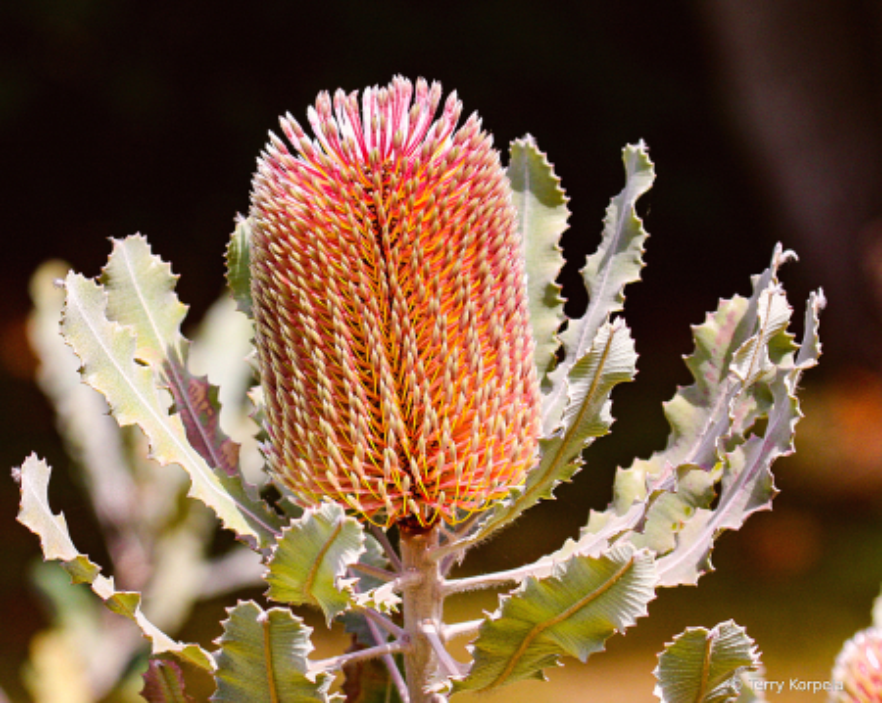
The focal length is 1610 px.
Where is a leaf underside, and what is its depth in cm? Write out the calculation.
Location: (153, 371)
Opposite edges: (83, 277), (251, 543)
Size in the image = √((251 - 83)² + (543 - 277)²) = 315 px
Physical size ≈ 8.0 cm
Depth = focal length × physical size / size in the image = 1610 × 8.0 / 315 = 40.9 cm
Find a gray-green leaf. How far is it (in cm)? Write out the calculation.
Location: (606, 275)
Opposite edges: (547, 431), (645, 145)
Size in the image = √((645 - 547)² + (431 - 145)²) = 302 px
Physical size ≈ 8.1 cm
Depth = focal length × physical size / size in the image = 1610 × 8.1 / 302 = 43.2 cm
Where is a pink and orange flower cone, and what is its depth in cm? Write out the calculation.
Location: (392, 310)
Opposite edges: (369, 91), (416, 525)
Size in the image = √((416 - 369)² + (525 - 91)²) = 437 px
Physical size ≈ 10.7 cm
Depth = focal length × physical size / size in the image = 1610 × 10.7 / 437 = 39.4 cm
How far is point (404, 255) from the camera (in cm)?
39.2
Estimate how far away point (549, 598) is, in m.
0.348
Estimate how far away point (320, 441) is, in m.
0.400
